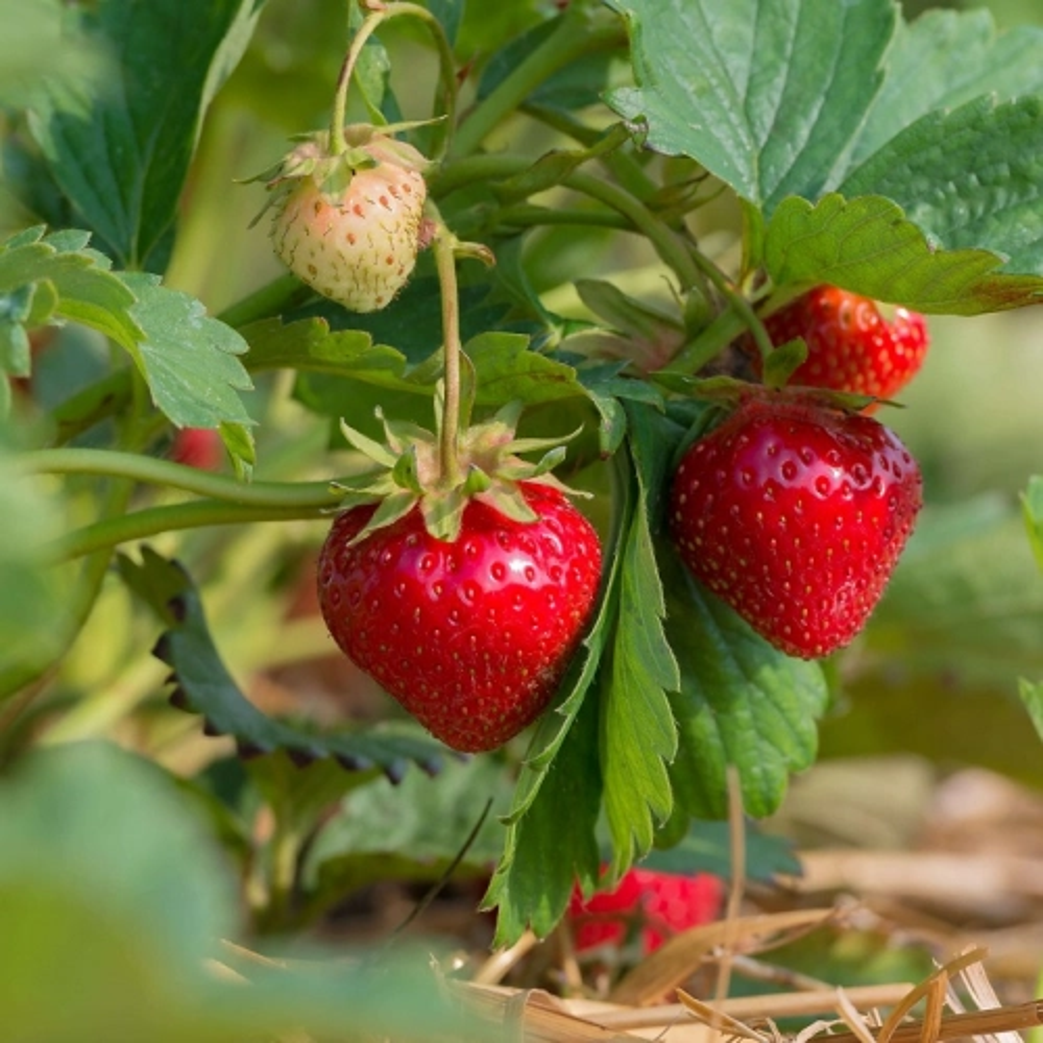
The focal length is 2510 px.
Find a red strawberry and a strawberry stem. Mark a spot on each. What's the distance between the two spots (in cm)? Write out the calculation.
Red strawberry: at (464, 612), depth ≈ 31.7 cm
Strawberry stem: at (449, 351), depth ≈ 30.6 cm
Difference in the image plane ≈ 3.2 cm
Depth difference = 31.7 - 30.6 = 1.1 cm
Distance = √(difference in the image plane² + depth difference²) = √(3.2² + 1.1²) = 3.4 cm
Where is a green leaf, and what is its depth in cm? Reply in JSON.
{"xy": [562, 777], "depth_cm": 33.6}
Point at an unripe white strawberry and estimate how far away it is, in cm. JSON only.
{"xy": [351, 217], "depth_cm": 30.7}
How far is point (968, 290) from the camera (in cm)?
31.4
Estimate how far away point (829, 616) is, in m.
0.340
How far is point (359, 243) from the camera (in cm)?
30.7
